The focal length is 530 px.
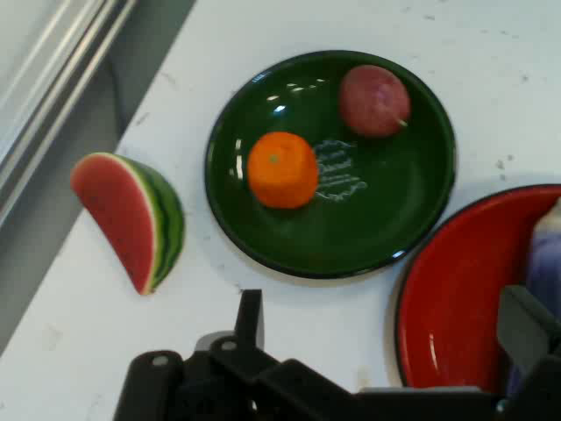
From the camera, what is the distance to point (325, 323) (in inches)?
17.54

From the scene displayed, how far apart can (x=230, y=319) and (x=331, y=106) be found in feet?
0.740

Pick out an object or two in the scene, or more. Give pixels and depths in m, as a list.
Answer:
- purple eggplant (548, 263): 0.395 m
- red plate (456, 307): 0.427 m
- green plate (351, 237): 0.467 m
- watermelon slice (131, 220): 0.471 m
- orange chunk (282, 168): 0.451 m

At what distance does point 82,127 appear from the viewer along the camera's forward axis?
77.0 centimetres

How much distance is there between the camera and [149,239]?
0.459m

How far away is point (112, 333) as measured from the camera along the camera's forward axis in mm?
477

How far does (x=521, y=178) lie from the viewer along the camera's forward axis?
1.515ft

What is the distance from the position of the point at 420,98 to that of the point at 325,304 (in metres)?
0.203

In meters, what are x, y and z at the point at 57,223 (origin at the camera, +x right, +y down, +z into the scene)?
(-0.314, 0.019, 0.750)

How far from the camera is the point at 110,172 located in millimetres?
483

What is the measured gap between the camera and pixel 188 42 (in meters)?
0.586

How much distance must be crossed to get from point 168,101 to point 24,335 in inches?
10.52

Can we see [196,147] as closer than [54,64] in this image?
Yes

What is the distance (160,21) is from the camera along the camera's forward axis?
0.856 m

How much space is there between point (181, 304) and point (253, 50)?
0.909 feet

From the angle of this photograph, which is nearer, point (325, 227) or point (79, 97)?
point (325, 227)

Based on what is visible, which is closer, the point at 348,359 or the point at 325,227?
the point at 348,359

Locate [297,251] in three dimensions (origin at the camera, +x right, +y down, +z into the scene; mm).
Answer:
(15, 37, 467)
